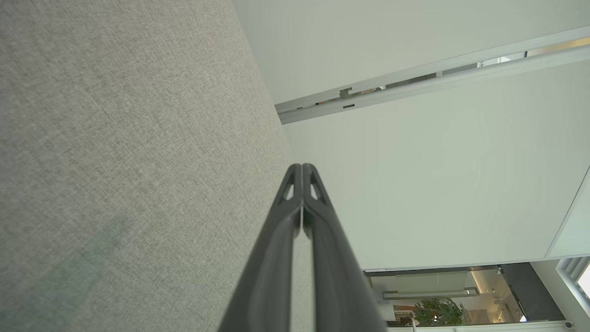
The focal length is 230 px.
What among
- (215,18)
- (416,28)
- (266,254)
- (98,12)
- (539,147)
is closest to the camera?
(266,254)

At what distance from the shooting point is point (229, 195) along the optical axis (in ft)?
0.752

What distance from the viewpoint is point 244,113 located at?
285mm

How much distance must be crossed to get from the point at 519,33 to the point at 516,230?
2.502ft

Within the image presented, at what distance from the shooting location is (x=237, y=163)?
251 mm

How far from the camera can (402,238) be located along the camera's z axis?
1.002 metres

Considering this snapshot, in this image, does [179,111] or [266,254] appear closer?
[266,254]

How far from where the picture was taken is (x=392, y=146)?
0.748 metres

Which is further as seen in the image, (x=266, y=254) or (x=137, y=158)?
(x=137, y=158)

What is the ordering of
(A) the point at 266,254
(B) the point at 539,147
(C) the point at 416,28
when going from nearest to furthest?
(A) the point at 266,254
(C) the point at 416,28
(B) the point at 539,147

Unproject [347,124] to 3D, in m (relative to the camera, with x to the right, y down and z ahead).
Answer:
(0.170, -0.111, 0.728)

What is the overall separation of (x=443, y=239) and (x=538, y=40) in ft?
2.596

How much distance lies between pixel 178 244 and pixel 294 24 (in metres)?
0.596

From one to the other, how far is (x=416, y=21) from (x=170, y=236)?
66.8 cm

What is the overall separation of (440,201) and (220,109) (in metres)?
0.908

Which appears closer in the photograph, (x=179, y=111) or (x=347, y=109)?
(x=179, y=111)

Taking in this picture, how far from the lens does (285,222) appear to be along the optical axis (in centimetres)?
6.9

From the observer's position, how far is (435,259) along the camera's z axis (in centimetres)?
105.1

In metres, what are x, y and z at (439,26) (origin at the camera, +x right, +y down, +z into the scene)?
(0.352, -0.324, 0.535)

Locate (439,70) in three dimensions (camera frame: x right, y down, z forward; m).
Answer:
(0.386, -0.237, 0.595)

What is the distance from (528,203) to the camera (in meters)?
0.780

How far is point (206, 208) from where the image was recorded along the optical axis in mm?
197

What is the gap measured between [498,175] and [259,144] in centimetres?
86.1
